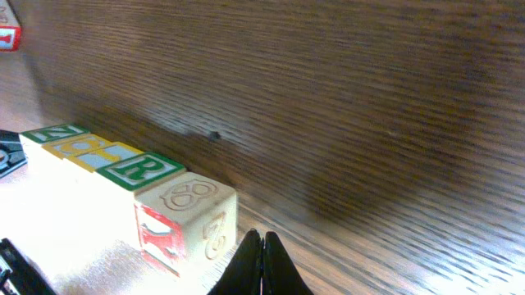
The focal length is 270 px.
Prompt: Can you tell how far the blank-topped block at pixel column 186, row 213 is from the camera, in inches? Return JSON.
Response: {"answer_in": 3.8}

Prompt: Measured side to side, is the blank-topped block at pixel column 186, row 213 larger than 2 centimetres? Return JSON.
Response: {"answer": true}

